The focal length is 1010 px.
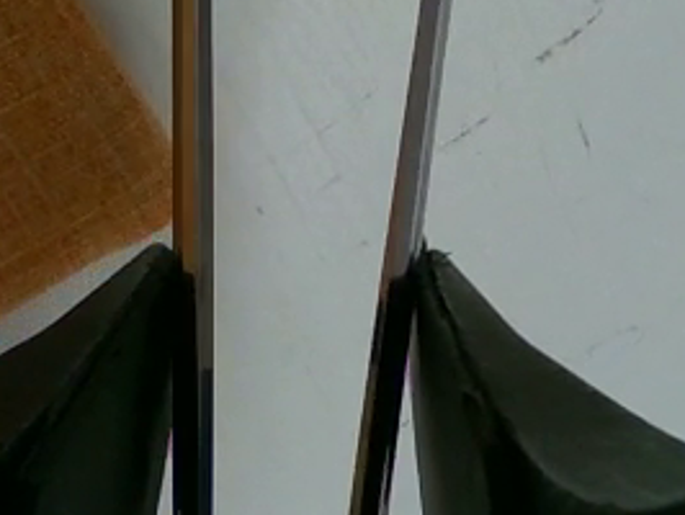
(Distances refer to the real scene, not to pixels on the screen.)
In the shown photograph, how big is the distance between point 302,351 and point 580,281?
9.3cm

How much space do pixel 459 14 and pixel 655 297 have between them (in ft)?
0.439

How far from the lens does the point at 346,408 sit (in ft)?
1.035

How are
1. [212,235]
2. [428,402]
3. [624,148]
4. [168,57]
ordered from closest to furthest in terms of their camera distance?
[428,402] < [168,57] < [212,235] < [624,148]

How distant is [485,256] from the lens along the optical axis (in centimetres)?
30.5

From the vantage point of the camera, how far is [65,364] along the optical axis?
3.84 inches

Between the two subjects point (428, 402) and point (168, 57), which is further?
point (168, 57)

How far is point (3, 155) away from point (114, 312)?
12.0 centimetres

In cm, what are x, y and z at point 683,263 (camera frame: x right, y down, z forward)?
(11.4, 0.2, 33.7)

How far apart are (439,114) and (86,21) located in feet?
0.342

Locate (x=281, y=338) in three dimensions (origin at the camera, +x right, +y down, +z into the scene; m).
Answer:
(-0.017, 0.023, 0.293)

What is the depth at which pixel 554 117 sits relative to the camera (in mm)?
288

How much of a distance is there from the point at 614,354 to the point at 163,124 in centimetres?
18.9

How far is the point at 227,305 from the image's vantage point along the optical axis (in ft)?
0.920

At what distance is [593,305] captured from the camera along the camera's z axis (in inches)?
13.05

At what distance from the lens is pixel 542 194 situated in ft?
0.986

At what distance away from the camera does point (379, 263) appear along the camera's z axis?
0.292 meters

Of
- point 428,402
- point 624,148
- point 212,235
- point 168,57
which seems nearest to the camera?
point 428,402

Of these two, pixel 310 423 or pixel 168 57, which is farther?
pixel 310 423

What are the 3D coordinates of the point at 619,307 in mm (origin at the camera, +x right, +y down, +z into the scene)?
(91, 16, 337)

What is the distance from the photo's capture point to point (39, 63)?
8.25 inches

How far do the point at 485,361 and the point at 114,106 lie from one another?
14.3 cm
